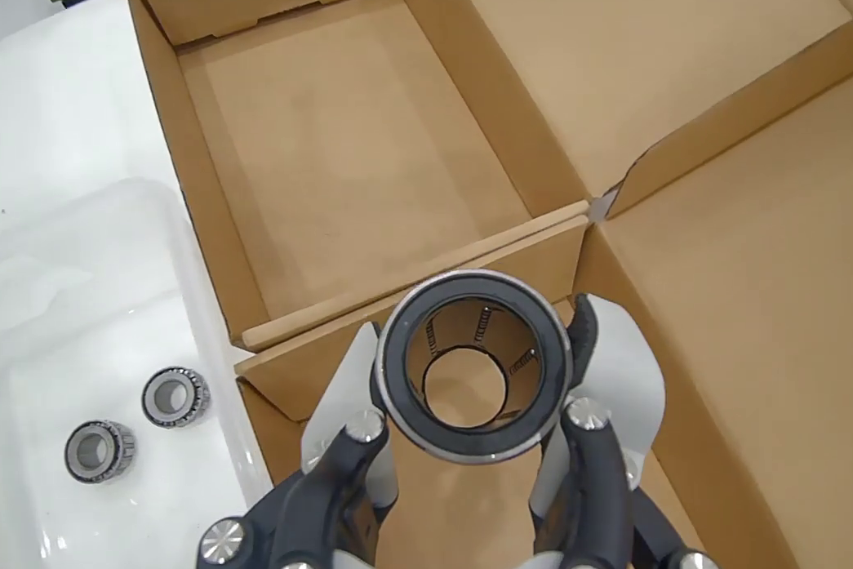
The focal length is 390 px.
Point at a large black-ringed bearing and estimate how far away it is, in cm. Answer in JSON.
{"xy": [481, 310], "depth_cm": 11.2}
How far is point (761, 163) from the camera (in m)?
0.180
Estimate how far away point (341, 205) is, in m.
0.282
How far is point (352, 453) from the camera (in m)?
0.082
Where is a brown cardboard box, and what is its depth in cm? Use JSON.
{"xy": [803, 262], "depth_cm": 17.5}
